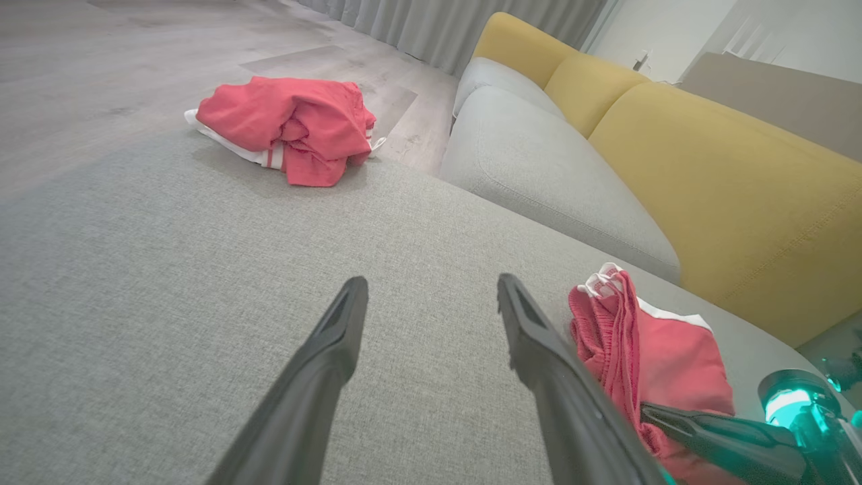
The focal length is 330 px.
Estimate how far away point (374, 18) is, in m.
3.199
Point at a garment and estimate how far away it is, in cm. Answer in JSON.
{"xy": [304, 118], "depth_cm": 29.1}
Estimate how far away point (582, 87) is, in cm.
184.7
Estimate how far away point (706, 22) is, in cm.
152.0
